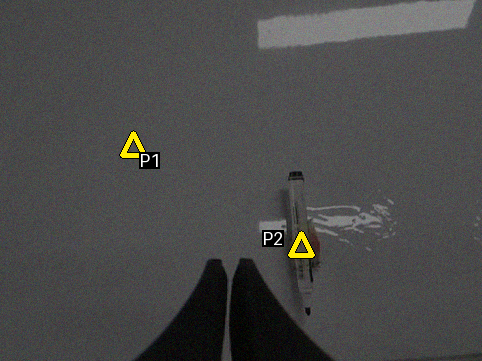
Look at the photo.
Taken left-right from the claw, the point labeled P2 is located 7.2 cm to the right.
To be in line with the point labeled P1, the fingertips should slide 9.8 cm to the left.
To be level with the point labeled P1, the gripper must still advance 30.7 cm.
